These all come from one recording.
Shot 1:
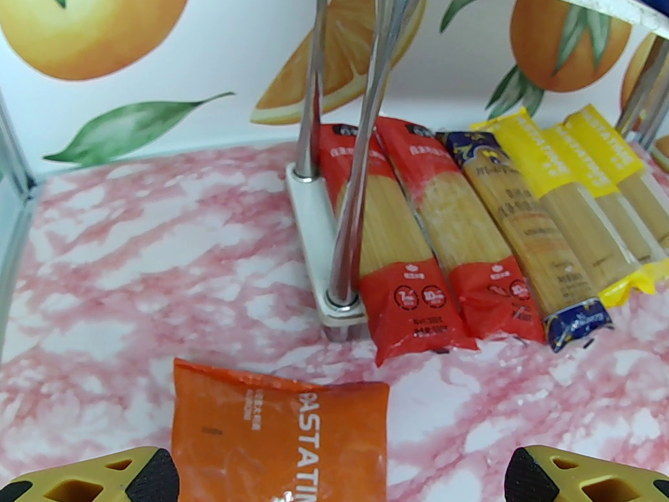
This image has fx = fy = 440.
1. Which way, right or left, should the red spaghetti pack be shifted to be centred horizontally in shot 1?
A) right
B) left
B) left
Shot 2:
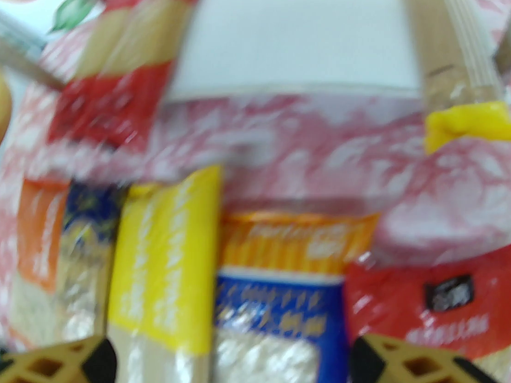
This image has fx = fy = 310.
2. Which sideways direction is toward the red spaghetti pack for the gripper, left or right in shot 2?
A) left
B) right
A) left
